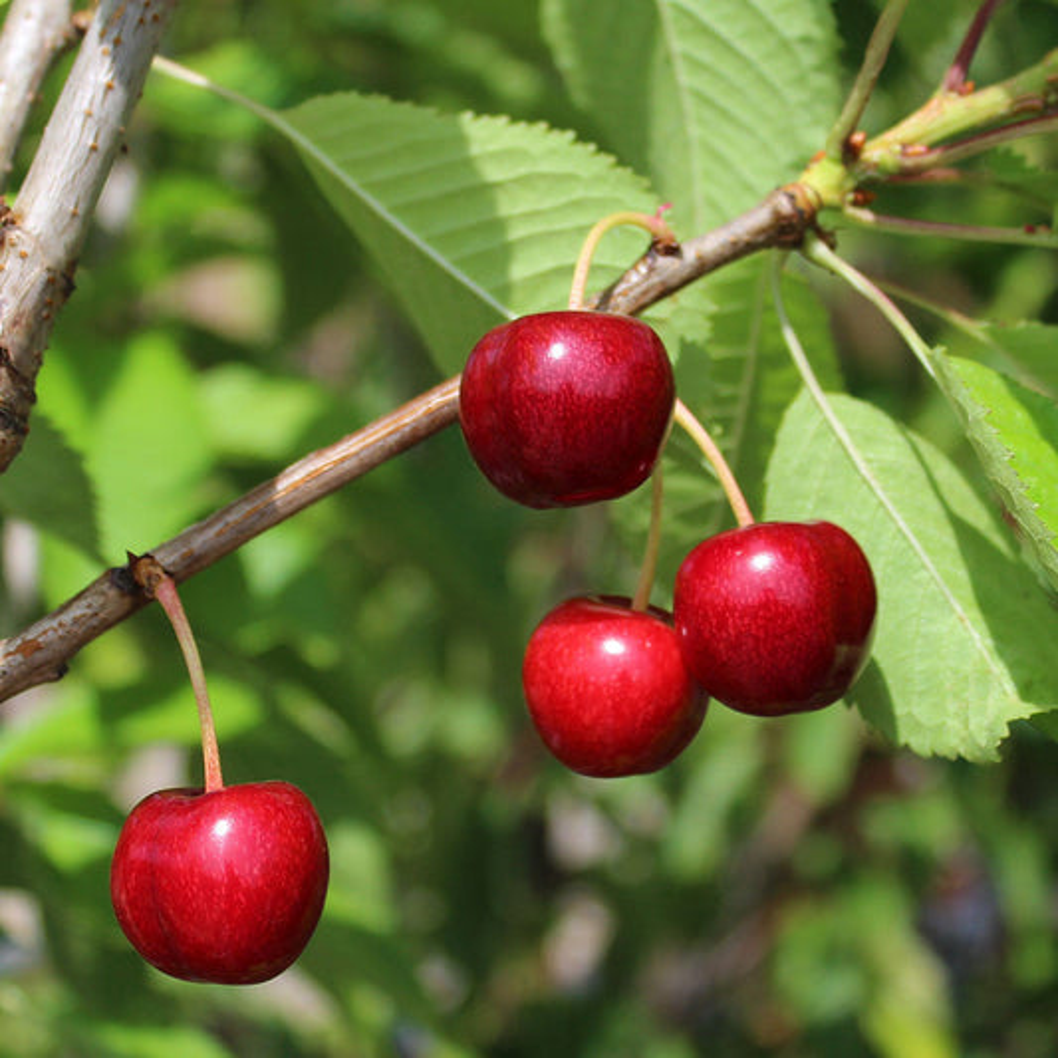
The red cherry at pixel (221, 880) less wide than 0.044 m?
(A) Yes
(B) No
A
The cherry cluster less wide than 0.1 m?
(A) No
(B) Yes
B
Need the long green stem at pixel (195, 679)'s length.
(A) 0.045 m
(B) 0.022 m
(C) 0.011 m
B
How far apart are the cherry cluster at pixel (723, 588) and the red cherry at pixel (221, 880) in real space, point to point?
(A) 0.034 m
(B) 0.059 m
B
